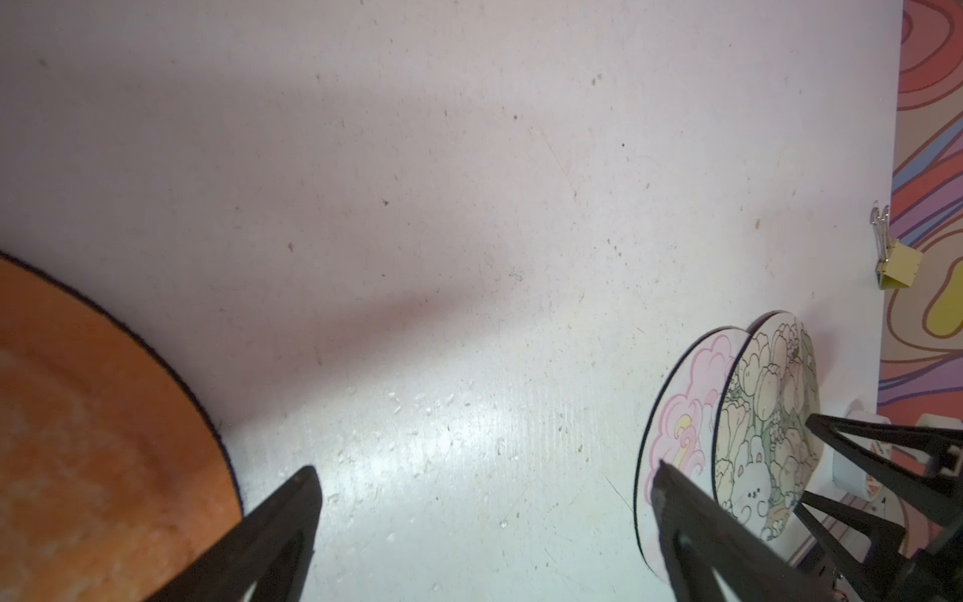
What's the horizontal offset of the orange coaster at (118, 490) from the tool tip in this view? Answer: 10.1 cm to the left
